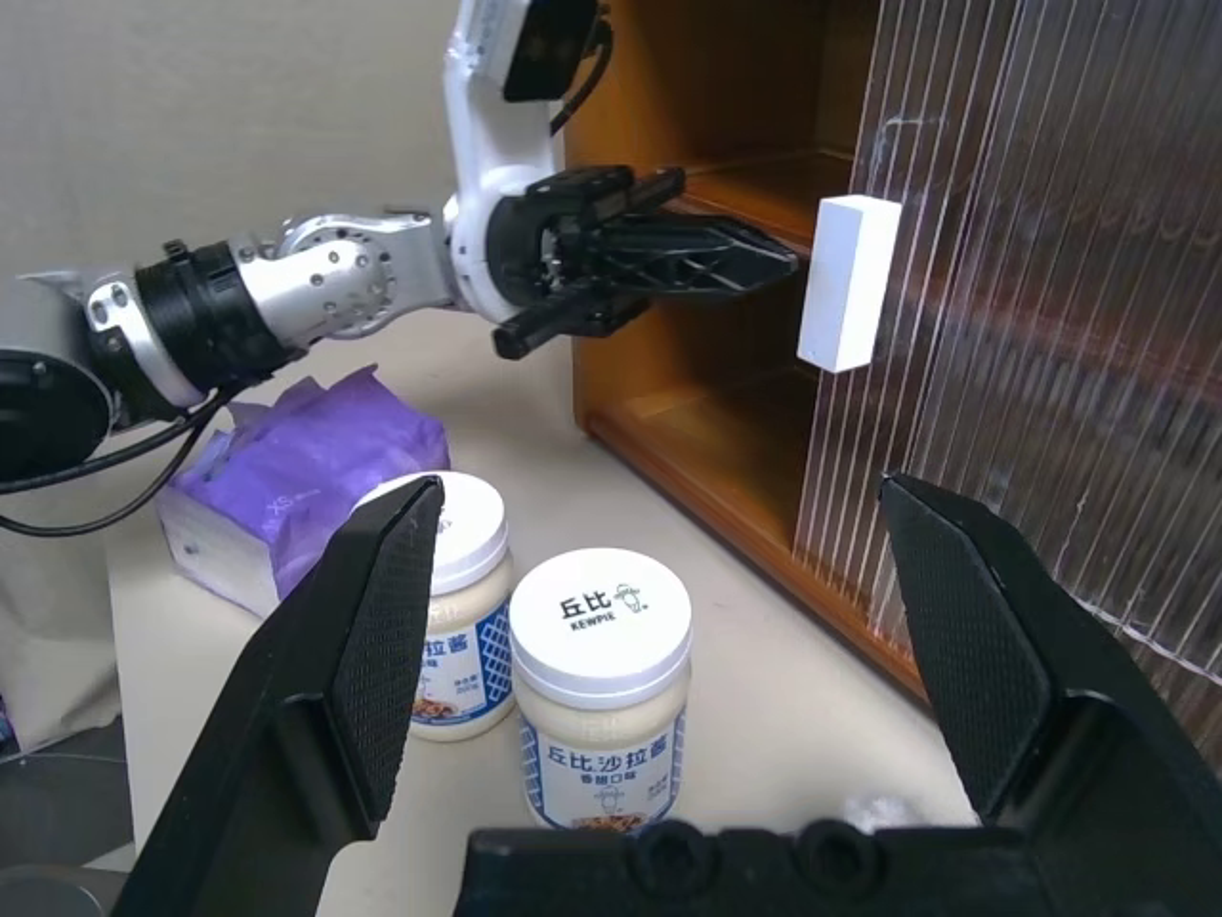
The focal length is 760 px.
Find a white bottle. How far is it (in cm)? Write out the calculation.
Position in the image: (600, 616)
Edge pixels: (514, 689), (686, 689)
Span in the image = 686 - 514 = 172 px
True span ≈ 5.1 cm
Distance from the camera = focal length * true span / span in the image = 760 * 5.1 / 172 = 22.5 cm
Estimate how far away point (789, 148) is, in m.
0.442
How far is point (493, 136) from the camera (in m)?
0.277
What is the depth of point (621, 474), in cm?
44.1
